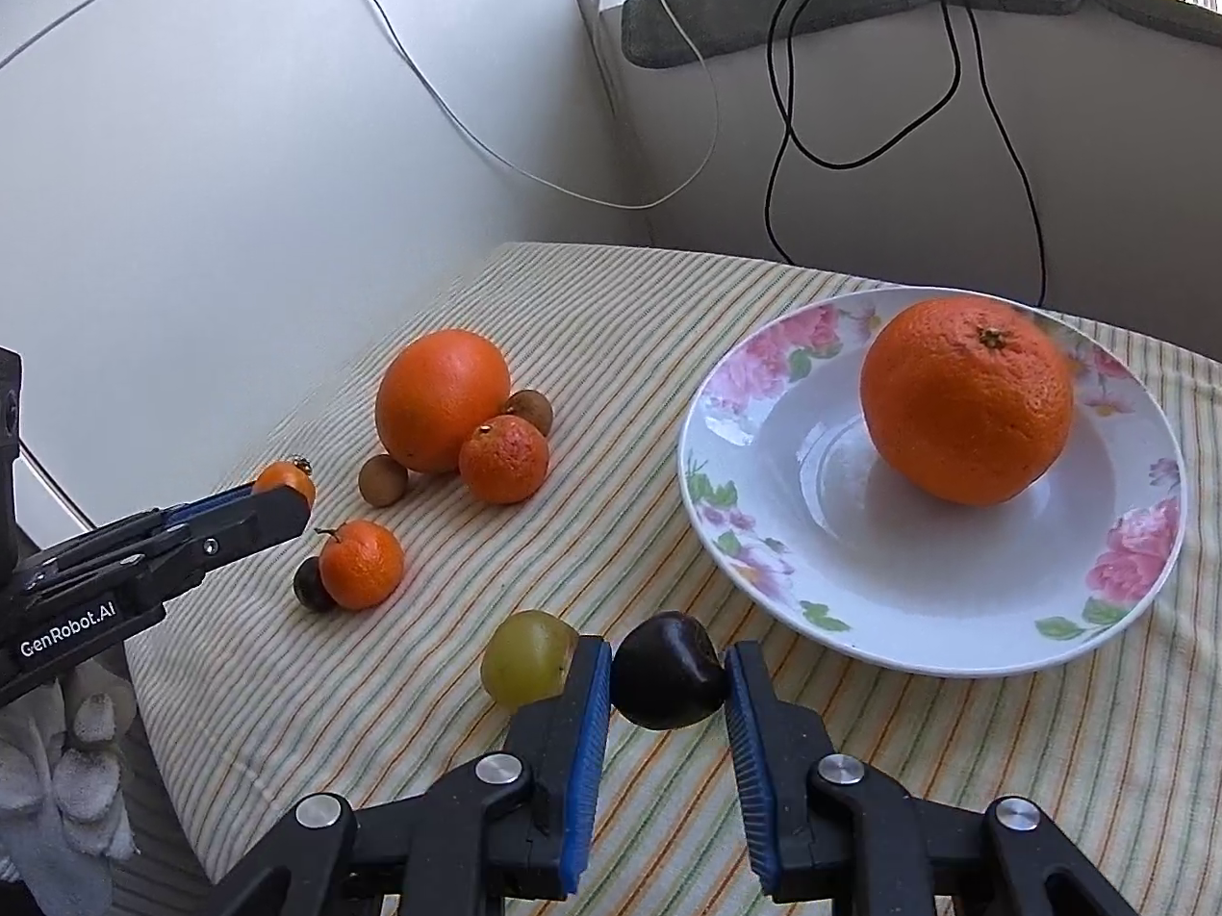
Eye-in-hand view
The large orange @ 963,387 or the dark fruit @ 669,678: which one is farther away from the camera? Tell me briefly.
Farther: the large orange
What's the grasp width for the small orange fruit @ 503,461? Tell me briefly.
4 cm wide.
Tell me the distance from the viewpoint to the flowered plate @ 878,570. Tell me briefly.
Approximately 18 cm.
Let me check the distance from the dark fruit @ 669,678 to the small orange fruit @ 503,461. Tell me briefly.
Approximately 15 cm.
